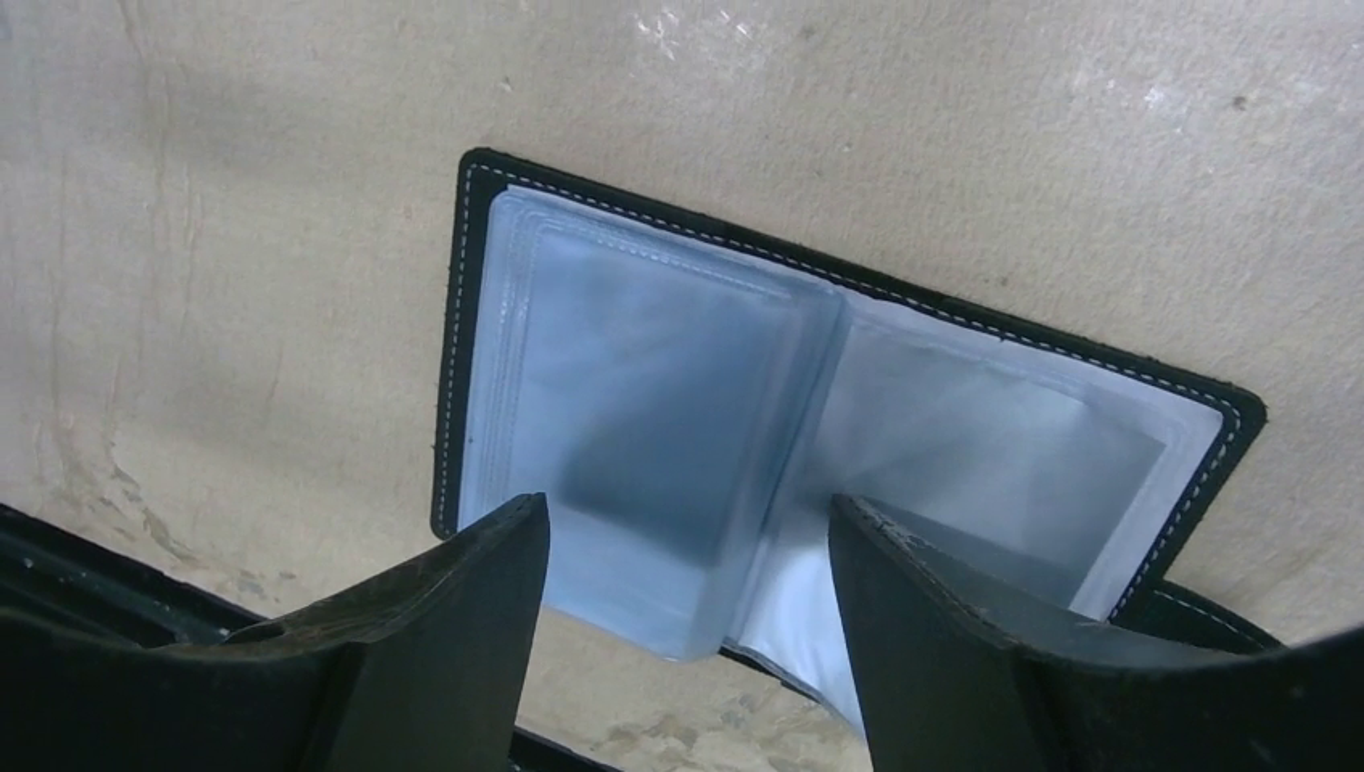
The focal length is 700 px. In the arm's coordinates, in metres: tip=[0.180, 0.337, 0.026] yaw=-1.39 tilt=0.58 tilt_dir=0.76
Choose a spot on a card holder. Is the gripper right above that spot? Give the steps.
Card holder: pixel (703, 378)
Spot straight below the gripper: (690, 513)
Gap right in the image ~ 0.004 m
Gap up in the image ~ 0.031 m
Image right, in the arm's axes = (cos(yaw), sin(yaw)) = (cos(-1.39), sin(-1.39)) = (0.180, -0.984)
Image up, in the arm's axes = (-sin(yaw), cos(yaw)) = (0.984, 0.180)
Move = gap right * image right + gap up * image up = 0.004 * (0.180, -0.984) + 0.031 * (0.984, 0.180) = (0.031, 0.002) m
Target = tip + move = (0.180, 0.337) + (0.031, 0.002) = (0.211, 0.339) m
Length of the move = sqrt(0.031**2 + 0.002**2) = 0.031 m
Lined up (within 0.02 m)? 0.031 >= 0.02, so no
